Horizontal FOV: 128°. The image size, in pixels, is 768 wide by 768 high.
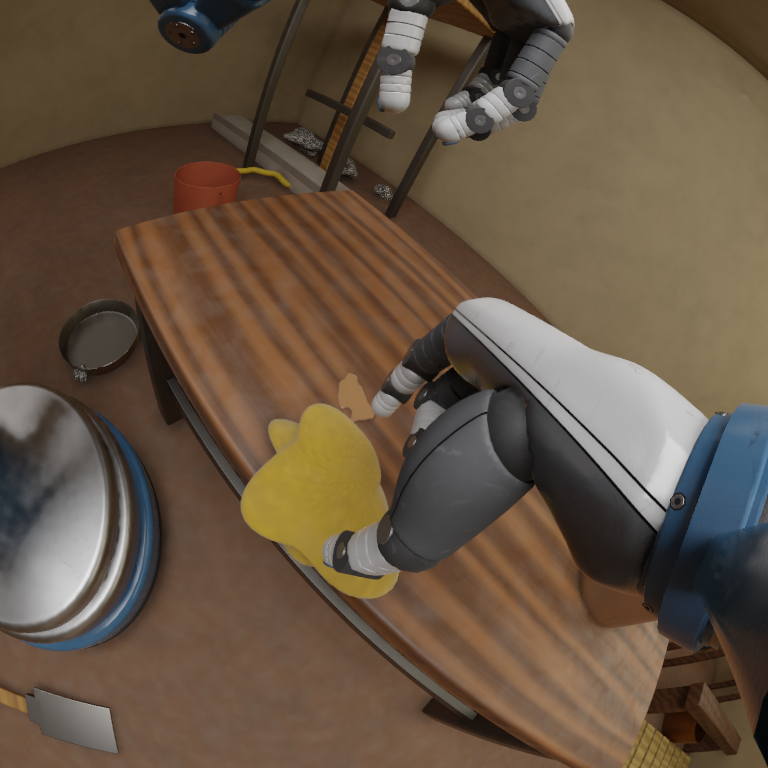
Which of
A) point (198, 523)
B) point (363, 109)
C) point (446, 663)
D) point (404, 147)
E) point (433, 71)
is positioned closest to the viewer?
point (446, 663)

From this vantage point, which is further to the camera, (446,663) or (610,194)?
(610,194)

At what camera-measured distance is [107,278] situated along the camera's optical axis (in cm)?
99.4

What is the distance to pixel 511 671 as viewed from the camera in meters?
0.284

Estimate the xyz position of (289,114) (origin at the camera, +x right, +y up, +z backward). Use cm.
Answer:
(-96.1, 274.0, -265.2)

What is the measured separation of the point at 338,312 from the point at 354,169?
2176 mm

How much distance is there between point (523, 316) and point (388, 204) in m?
2.456

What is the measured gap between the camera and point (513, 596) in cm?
34.6

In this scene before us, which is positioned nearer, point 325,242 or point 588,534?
point 588,534

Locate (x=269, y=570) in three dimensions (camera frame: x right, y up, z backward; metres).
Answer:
(-0.293, -0.477, -0.757)

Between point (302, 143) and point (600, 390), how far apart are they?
9.405 feet

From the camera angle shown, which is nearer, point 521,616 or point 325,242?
point 521,616

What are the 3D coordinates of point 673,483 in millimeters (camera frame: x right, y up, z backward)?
(63, -22, -54)

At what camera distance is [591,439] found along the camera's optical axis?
72 mm

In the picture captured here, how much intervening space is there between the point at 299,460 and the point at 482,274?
2.143 metres

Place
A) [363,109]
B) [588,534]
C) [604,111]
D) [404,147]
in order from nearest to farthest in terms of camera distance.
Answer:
[588,534]
[363,109]
[604,111]
[404,147]

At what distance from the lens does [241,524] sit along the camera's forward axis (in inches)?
31.31

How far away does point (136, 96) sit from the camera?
4.793 ft

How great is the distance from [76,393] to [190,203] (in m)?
0.917

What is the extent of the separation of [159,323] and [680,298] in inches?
96.49

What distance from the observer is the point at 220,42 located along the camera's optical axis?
1.527m

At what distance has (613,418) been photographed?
0.070m

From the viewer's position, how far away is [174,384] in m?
0.705
